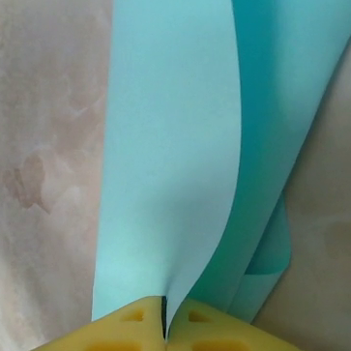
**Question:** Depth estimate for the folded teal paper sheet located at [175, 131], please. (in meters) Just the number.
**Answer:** 0.090

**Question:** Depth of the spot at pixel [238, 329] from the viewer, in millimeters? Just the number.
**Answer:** 74

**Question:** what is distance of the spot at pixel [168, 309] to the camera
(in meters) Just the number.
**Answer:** 0.082

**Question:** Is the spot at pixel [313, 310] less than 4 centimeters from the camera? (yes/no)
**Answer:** no

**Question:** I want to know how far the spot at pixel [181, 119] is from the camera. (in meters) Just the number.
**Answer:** 0.088

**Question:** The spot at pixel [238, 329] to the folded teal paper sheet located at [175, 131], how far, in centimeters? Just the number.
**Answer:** 4.5

